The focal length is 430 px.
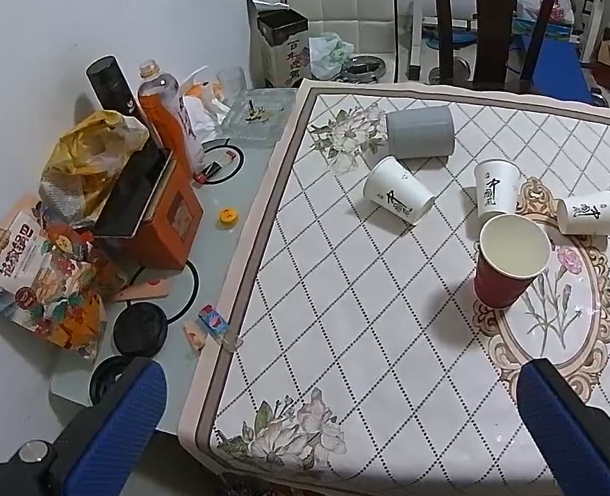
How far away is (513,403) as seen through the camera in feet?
1.482

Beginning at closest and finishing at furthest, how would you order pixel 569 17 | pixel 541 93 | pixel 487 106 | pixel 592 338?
pixel 592 338 → pixel 487 106 → pixel 541 93 → pixel 569 17

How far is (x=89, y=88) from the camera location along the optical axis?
615mm

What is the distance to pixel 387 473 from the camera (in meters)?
0.435

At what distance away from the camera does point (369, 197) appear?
627 mm

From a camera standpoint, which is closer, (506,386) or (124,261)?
(506,386)

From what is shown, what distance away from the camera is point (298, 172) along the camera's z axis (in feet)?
2.359

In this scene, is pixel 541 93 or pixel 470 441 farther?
pixel 541 93

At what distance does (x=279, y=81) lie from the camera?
4.166 ft

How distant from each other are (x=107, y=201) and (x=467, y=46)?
89.94 inches

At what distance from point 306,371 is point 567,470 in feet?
1.518

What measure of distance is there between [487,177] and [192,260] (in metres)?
0.466

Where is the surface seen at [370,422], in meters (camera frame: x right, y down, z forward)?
(0.075, 0.206, 0.471)

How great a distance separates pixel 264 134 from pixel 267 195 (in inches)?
5.98

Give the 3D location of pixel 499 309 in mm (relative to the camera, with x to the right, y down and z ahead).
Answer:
(258, 84, 525)

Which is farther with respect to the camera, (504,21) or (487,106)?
(504,21)

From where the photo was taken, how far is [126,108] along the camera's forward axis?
1.992 ft

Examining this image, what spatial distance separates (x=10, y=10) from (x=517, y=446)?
86.1 cm

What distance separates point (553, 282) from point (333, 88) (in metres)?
0.576

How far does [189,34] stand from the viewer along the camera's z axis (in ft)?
2.881

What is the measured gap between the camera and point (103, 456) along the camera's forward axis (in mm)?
78

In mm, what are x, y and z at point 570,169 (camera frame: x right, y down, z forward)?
(467, -137, 640)

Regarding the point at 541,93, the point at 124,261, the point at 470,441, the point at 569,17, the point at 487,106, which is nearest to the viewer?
the point at 470,441
